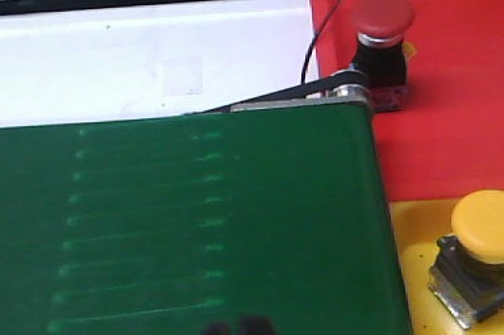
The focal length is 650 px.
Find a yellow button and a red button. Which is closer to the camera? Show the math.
Yellow button: at (495, 226), depth ≈ 29.6 cm
Red button: at (384, 13), depth ≈ 39.2 cm
Comparison: 29.6 < 39.2
Closer to the camera: yellow button
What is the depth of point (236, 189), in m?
0.334
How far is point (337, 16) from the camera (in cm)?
48.4
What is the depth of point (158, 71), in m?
0.497
